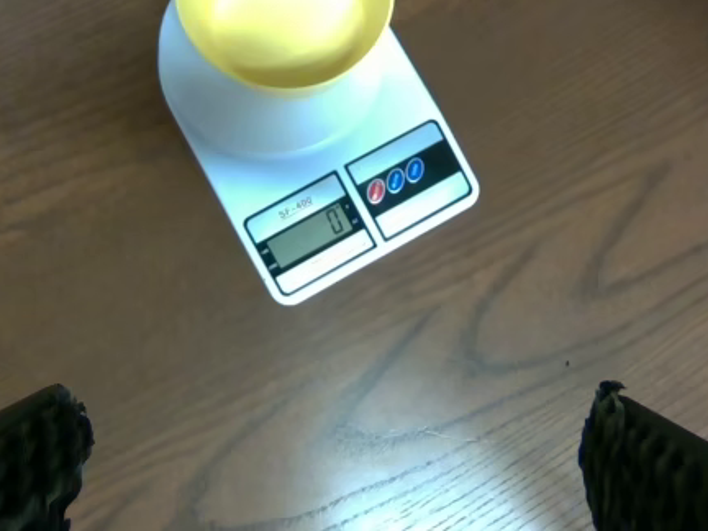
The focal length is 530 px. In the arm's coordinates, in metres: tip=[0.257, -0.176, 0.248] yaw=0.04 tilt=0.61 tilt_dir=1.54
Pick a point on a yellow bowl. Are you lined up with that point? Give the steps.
Yellow bowl: pixel (282, 0)
Spot straight below the gripper: (320, 349)
Gap right in the picture ≈ -0.027 m
Gap up in the picture ≈ 0.212 m
Picture right, in the arm's axes = (cos(yaw), sin(yaw)) = (cos(0.04), sin(0.04)) = (0.999, 0.040)
Picture up, in the arm's axes = (-sin(yaw), cos(yaw)) = (-0.040, 0.999)
Move = gap right * picture right + gap up * picture up = -0.027 * (0.999, 0.040) + 0.212 * (-0.040, 0.999) = (-0.035, 0.211) m
New position = tip + move = (0.257, -0.176) + (-0.035, 0.211) = (0.222, 0.035) m
Length of the move = sqrt((-0.035)^2 + 0.211^2) = 0.214 m
Lined up (within 0.02 m)? 0.214 >= 0.02, so no
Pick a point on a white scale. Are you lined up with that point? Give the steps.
White scale: pixel (333, 164)
Spot straight below the gripper: (320, 349)
Gap right in the picture ≈ 0.007 m
Gap up in the picture ≈ 0.116 m
Picture right, in the arm's axes = (cos(yaw), sin(yaw)) = (cos(0.04), sin(0.04)) = (0.999, 0.040)
Picture up, in the arm's axes = (-sin(yaw), cos(yaw)) = (-0.040, 0.999)
Move = gap right * picture right + gap up * picture up = 0.007 * (0.999, 0.040) + 0.116 * (-0.040, 0.999) = (0.002, 0.116) m
New position = tip + move = (0.257, -0.176) + (0.002, 0.116) = (0.259, -0.060) m
Length of the move = sqrt(0.002^2 + 0.116^2) = 0.116 m
Lined up (within 0.02 m)? 0.116 >= 0.02, so no
